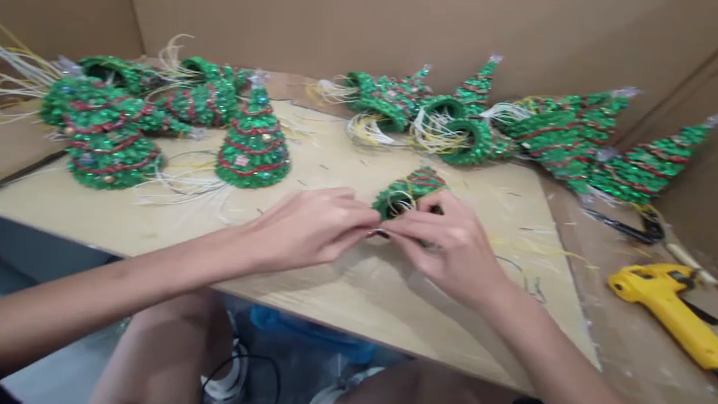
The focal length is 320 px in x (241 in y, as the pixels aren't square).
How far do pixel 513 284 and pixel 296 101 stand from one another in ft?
1.711

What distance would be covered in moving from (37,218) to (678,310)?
2.262ft

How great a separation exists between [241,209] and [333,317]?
0.180 metres

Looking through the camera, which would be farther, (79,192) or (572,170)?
(572,170)

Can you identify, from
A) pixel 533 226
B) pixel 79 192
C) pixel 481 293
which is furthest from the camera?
pixel 533 226

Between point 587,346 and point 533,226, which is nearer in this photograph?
point 587,346

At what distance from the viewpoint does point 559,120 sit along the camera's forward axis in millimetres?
522

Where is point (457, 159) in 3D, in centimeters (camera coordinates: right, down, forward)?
(15.8, -9.5, 53.1)

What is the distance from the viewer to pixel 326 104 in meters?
0.603

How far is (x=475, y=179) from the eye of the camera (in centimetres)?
54.8

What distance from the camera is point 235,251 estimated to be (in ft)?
0.803

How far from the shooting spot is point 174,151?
42.9 cm

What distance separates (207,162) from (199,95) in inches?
5.62

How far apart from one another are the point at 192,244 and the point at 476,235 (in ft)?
0.738

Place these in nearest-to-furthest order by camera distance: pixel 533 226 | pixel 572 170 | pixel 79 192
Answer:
pixel 79 192, pixel 533 226, pixel 572 170

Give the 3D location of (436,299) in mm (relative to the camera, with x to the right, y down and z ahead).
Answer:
(75, 124, 374)

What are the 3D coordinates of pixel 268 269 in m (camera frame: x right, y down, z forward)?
(-0.069, 0.064, 0.257)

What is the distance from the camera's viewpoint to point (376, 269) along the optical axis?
38.3 centimetres

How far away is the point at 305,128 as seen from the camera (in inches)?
20.66

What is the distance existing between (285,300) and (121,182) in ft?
0.850

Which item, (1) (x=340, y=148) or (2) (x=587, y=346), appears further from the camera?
(1) (x=340, y=148)

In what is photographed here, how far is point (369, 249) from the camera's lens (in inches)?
15.76

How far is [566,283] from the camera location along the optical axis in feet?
1.431
